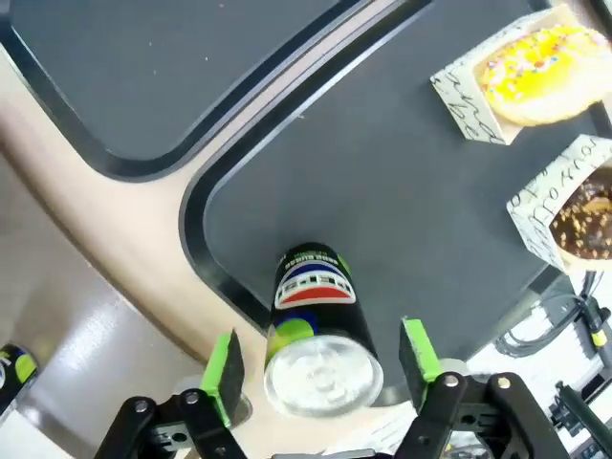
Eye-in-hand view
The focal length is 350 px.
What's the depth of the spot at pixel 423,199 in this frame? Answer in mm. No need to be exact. 235
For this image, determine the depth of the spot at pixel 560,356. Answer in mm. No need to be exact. 498
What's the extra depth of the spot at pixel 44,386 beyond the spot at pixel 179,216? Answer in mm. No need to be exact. 60
